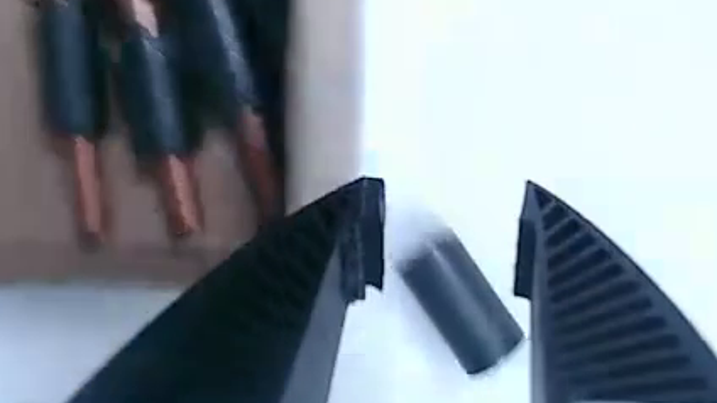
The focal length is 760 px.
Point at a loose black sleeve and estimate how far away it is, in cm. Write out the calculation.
Location: (457, 310)
Edges: (419, 243), (500, 360)
Span in pixels = √((500 - 419)² + (360 - 243)²) = 142 px
Real span ≈ 3.4 cm
Distance = focal length · real span / span in pixels = 760 · 3.4 / 142 = 18.2 cm
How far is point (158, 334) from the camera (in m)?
0.09
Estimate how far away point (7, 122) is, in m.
0.22
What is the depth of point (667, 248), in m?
0.20
